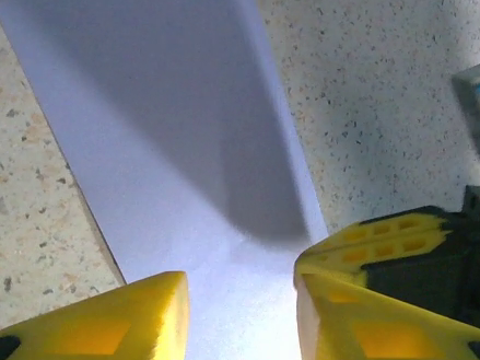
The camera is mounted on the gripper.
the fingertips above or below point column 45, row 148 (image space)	below
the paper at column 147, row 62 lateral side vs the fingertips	left
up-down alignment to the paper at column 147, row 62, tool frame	up: 0.026 m
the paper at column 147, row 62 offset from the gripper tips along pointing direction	0.088 m
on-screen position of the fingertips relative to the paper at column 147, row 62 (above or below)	below
